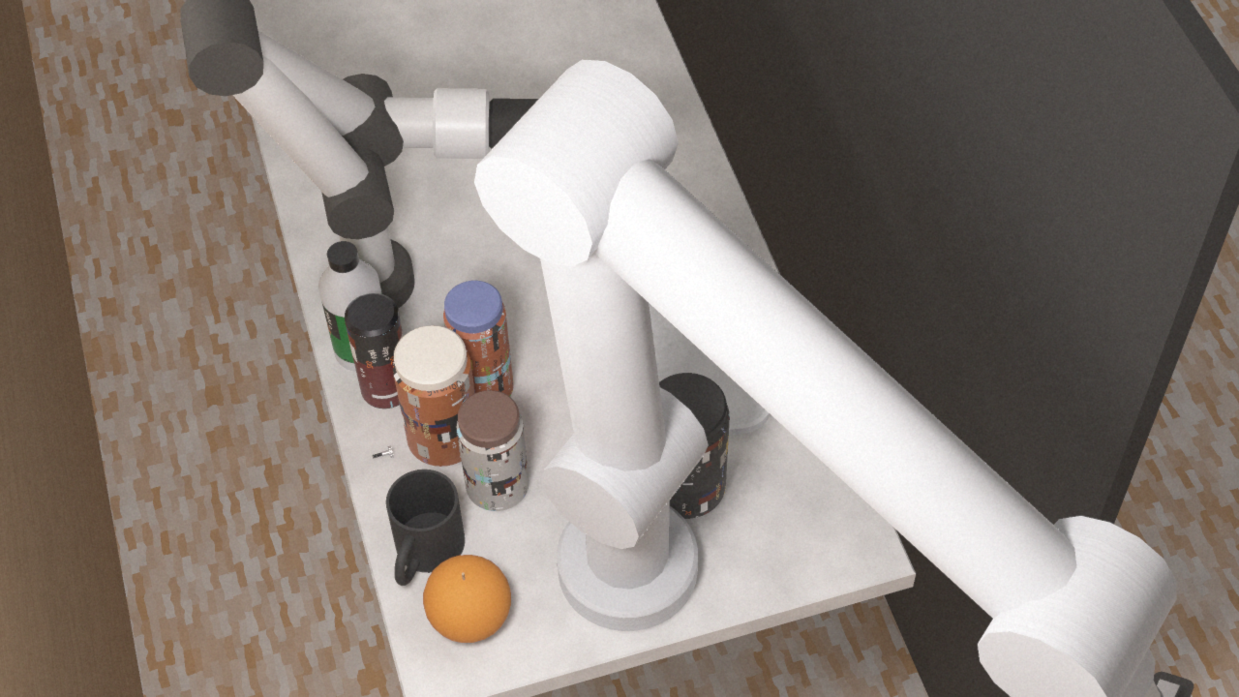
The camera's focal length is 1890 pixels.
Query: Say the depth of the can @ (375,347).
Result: 1.85 m
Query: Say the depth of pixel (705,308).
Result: 1.34 m
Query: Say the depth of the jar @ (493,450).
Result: 1.78 m
